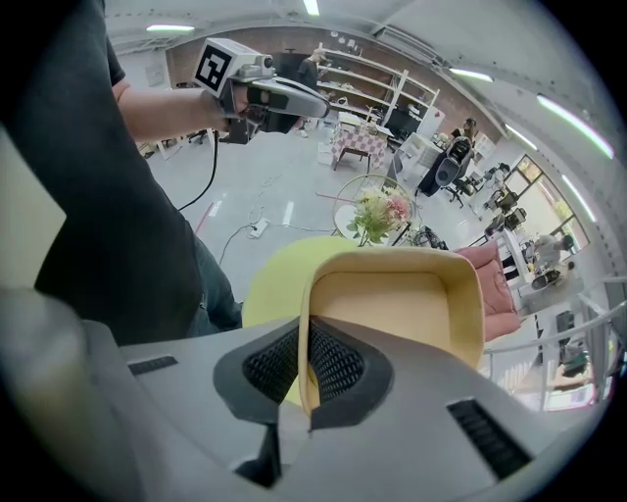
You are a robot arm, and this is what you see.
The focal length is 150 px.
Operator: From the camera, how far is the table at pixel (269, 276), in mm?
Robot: Maybe 475 millimeters.
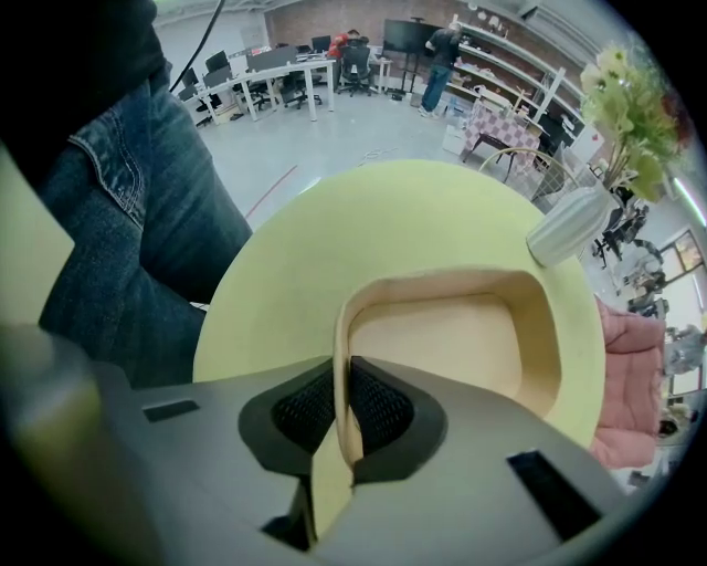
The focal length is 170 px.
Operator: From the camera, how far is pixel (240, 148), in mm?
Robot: Maybe 1507 millimeters.
